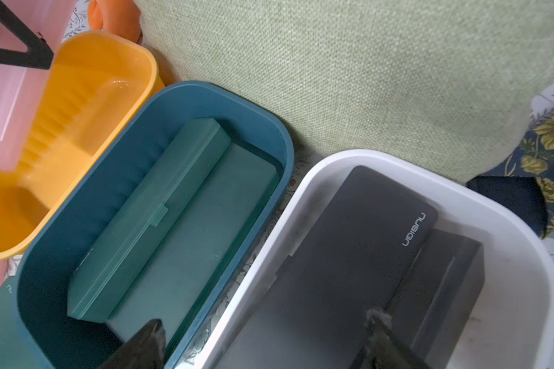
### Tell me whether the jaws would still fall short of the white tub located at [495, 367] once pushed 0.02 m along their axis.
yes

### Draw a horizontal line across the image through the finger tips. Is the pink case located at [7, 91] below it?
no

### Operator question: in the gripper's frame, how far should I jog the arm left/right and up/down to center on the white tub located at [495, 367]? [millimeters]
right 148 mm, then down 70 mm

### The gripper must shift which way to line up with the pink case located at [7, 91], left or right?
left

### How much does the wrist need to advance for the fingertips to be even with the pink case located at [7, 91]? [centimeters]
~15.4 cm

